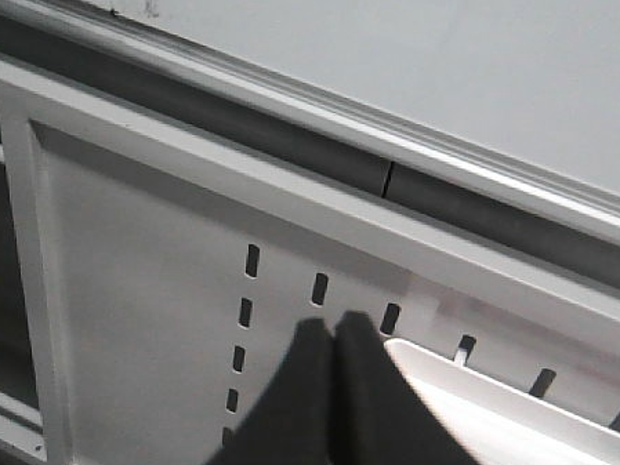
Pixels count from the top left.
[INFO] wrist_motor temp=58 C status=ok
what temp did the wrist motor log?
58 C
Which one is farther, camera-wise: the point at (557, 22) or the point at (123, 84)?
The point at (123, 84).
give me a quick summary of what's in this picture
A close view of a pale grey frame and panel with dark slots, a white rimmed object at lower right, and a blurry dark shape at the bottom.
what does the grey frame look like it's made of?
painted metal, by the look of it
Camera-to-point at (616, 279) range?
About 28.4 cm.
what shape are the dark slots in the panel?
They're narrow, elongated rectangles.
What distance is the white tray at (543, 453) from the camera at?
About 34.0 cm.
